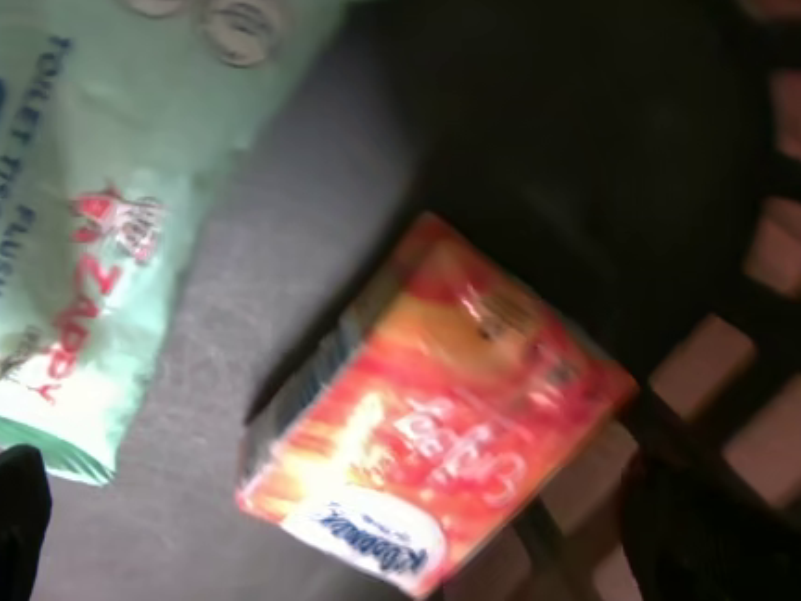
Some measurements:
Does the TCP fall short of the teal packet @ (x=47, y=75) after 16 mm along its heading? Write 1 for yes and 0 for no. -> 1
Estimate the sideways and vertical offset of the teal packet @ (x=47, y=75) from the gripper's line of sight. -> Left: 47 mm; up: 57 mm.
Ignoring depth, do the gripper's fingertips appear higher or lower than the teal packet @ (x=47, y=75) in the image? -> Lower.
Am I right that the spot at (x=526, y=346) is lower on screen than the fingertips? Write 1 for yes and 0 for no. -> 0.
